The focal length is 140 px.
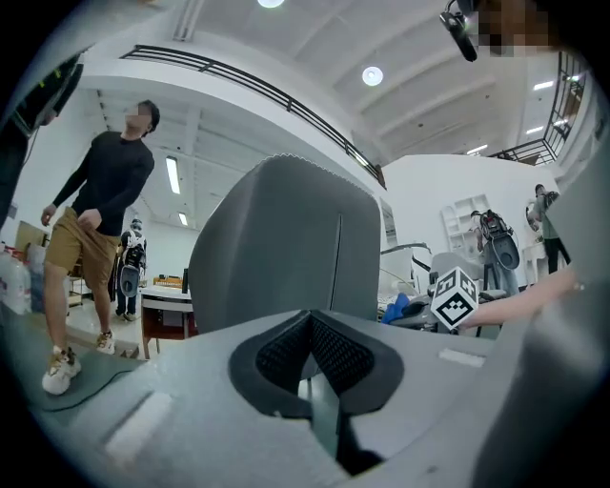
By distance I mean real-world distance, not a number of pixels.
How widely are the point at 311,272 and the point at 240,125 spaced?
7.754ft

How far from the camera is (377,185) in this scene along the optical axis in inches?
120.63

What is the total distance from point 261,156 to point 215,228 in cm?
257.1

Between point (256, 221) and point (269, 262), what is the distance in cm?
5.2

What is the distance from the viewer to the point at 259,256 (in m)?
0.166

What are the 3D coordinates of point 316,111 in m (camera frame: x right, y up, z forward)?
(0.243, 3.205, 2.796)

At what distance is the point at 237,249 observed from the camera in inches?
6.21

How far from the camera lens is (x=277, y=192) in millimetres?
178

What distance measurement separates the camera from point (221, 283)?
6.09 inches

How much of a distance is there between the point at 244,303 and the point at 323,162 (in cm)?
233.1

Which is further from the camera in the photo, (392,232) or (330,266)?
(392,232)

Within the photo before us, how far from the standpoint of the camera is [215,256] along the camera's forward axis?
163 mm

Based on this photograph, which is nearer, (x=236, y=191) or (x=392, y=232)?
(x=236, y=191)

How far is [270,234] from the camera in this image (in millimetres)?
173

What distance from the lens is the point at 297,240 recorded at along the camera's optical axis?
193mm

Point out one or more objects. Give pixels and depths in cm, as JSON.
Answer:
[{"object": "backrest", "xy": [287, 249], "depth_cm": 18.5}]

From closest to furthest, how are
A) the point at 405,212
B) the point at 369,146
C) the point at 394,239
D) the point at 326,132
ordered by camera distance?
the point at 326,132
the point at 405,212
the point at 369,146
the point at 394,239

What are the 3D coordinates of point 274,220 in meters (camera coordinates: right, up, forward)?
(-0.041, 0.026, 0.176)
